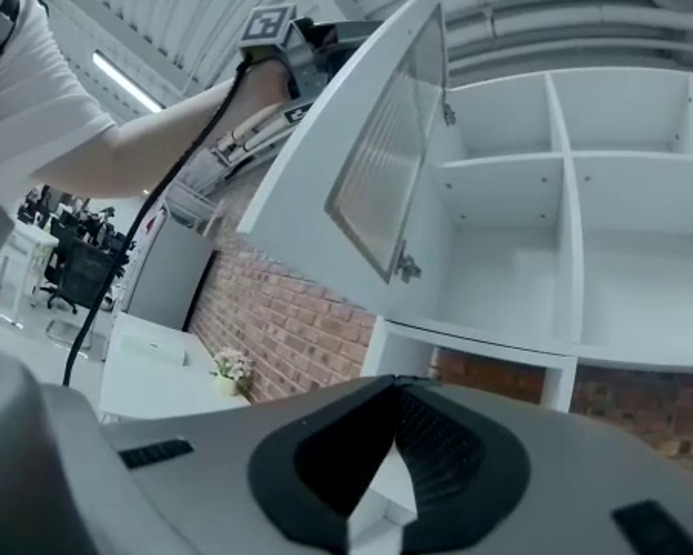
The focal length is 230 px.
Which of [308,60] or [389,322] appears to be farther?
[389,322]

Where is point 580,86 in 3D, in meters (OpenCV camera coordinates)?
(0.542, -0.470, 0.273)

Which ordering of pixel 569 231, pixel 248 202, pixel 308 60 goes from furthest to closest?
1. pixel 248 202
2. pixel 569 231
3. pixel 308 60

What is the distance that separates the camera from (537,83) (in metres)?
0.338

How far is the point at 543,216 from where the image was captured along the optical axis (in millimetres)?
396

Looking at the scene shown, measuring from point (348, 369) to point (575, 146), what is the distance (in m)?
1.017

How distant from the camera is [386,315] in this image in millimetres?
372

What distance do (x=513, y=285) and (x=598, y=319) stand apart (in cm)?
20.6

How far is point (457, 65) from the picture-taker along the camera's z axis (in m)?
0.785

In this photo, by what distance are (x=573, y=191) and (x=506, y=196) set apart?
0.177 meters

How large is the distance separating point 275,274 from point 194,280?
3.847ft

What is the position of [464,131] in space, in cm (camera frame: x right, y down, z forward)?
(35.4, -46.1, 58.0)

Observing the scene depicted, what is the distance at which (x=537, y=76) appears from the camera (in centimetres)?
32.2

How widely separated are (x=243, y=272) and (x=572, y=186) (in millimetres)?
1678

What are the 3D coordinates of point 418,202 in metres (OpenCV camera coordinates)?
(0.133, -0.143, 0.406)

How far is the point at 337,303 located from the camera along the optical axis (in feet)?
2.935

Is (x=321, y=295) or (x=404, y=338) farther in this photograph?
(x=321, y=295)

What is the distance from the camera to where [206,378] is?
1069mm

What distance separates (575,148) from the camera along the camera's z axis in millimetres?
409

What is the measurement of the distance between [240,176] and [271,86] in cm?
303.7

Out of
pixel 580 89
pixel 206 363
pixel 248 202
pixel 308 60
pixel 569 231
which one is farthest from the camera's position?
pixel 248 202

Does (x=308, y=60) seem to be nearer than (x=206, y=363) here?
Yes

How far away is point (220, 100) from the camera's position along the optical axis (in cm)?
24.4
